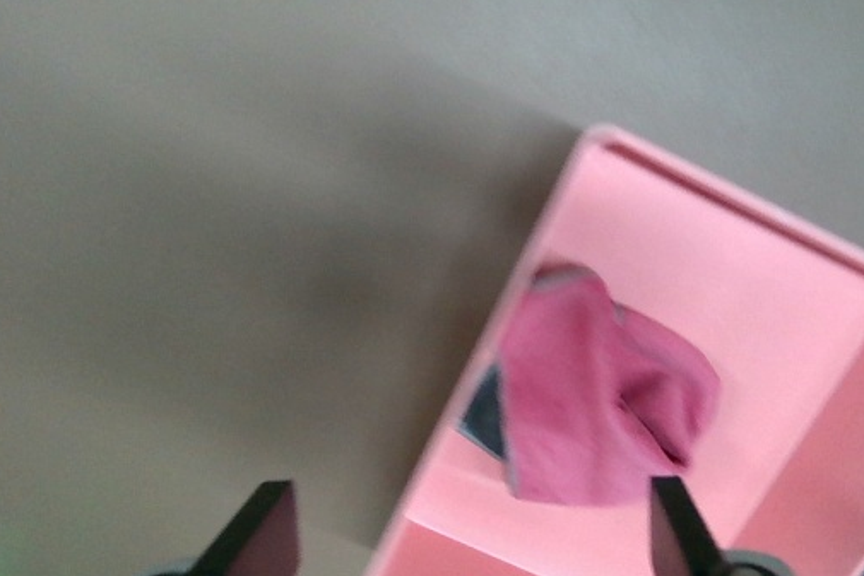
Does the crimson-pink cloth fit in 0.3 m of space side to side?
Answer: Yes
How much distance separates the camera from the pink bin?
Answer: Roughly 0.421 m
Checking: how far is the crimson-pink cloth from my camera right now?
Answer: Roughly 0.382 m
